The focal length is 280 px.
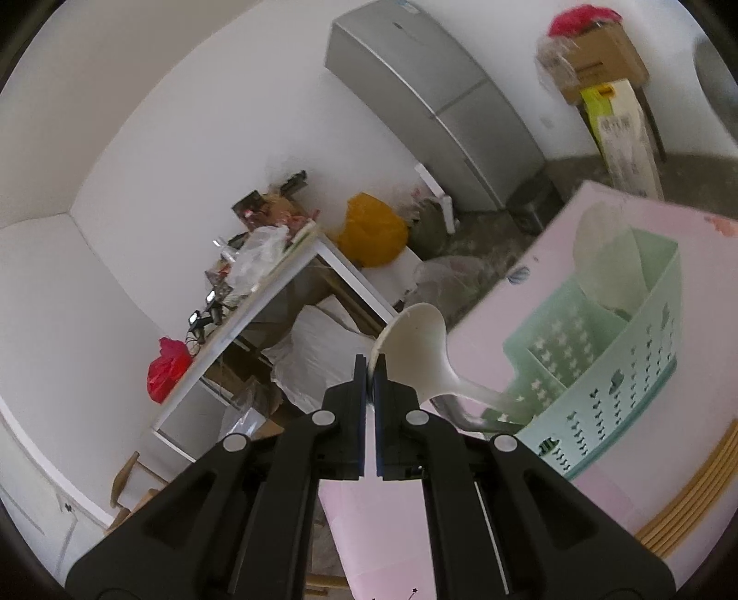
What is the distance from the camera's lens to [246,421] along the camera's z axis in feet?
3.626

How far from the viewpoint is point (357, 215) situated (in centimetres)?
172.6

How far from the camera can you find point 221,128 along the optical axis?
1.654 m

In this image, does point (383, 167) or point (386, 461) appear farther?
point (383, 167)

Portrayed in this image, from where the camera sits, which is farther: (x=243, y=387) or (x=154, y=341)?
(x=154, y=341)

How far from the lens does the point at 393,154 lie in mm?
1933

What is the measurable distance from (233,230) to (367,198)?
100.8 cm

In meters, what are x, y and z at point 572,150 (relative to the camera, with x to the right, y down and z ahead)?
(1.370, -0.973, 1.377)

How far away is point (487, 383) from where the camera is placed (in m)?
0.331

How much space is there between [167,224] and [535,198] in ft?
8.072

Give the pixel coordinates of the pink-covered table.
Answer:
(543, 296)

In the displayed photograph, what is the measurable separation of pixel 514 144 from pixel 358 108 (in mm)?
1157

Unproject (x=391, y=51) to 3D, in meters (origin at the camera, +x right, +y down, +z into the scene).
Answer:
(0.126, -1.418, 1.207)

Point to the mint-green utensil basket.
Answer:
(645, 369)

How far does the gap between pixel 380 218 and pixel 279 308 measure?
86.4cm

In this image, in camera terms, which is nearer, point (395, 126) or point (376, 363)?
point (376, 363)

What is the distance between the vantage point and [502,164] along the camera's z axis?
1527 millimetres

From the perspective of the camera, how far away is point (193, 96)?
1518 mm

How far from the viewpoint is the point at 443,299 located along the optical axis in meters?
1.249
